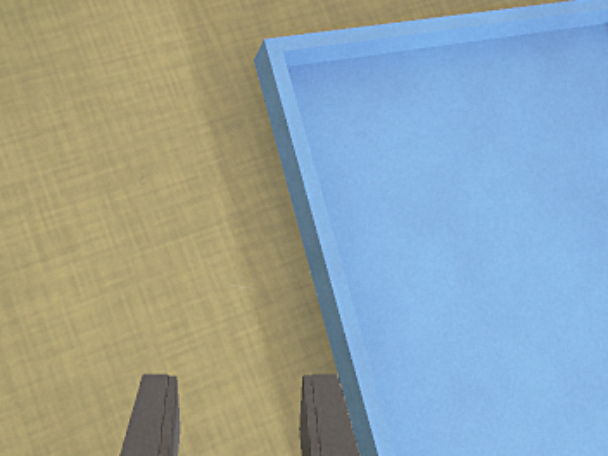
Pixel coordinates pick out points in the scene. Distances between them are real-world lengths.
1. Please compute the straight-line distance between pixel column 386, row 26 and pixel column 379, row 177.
6.2 centimetres
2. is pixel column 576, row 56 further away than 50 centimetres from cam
nope
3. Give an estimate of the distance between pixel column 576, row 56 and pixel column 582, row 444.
17.2 centimetres
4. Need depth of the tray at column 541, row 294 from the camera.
30.1 centimetres
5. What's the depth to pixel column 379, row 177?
29.2 centimetres
